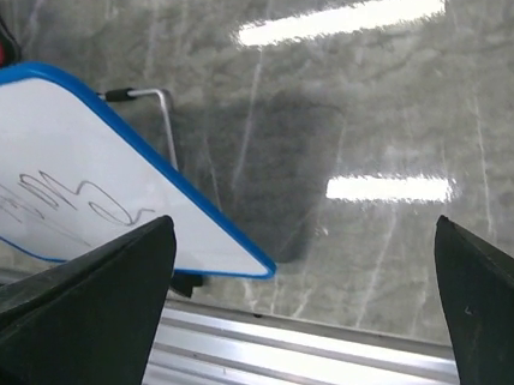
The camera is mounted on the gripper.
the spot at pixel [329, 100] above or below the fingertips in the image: above
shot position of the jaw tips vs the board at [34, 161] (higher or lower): lower
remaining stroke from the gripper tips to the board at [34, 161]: 10.1 cm
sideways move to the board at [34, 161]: left 16.5 cm
